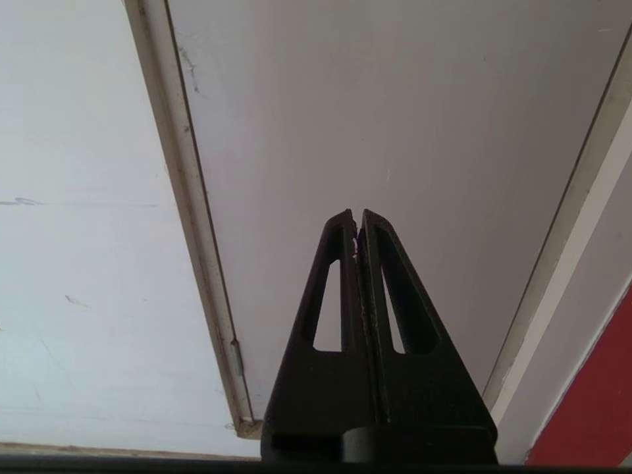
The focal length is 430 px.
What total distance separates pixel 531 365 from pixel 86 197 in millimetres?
784

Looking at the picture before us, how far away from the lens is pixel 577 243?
0.608 meters

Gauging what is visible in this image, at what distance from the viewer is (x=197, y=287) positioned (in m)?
0.702

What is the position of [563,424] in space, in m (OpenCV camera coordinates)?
(0.464, 0.351, 0.785)

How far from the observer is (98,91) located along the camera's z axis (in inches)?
20.04

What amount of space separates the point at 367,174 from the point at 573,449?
0.636 metres

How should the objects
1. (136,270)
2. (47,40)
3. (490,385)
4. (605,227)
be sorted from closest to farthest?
(47,40)
(605,227)
(136,270)
(490,385)

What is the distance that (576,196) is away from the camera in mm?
587

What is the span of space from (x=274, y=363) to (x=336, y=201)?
16.52 inches

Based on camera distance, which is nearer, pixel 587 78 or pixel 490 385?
pixel 587 78

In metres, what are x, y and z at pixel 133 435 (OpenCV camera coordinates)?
(-0.456, 0.495, 1.052)

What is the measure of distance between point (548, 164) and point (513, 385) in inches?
18.22

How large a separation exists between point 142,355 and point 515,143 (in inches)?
29.64

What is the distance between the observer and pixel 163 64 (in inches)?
20.24

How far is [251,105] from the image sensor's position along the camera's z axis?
538 millimetres

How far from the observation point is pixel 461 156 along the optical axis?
56.3 cm

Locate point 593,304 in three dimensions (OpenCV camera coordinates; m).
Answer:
(0.431, 0.105, 0.654)

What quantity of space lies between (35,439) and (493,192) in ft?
4.142

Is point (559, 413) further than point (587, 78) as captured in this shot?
Yes

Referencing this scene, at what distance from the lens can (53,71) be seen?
1.632 feet

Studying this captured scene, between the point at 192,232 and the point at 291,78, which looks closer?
the point at 291,78

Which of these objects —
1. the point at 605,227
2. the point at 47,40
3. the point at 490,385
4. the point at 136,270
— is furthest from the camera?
the point at 490,385

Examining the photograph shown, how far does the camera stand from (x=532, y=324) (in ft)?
2.405
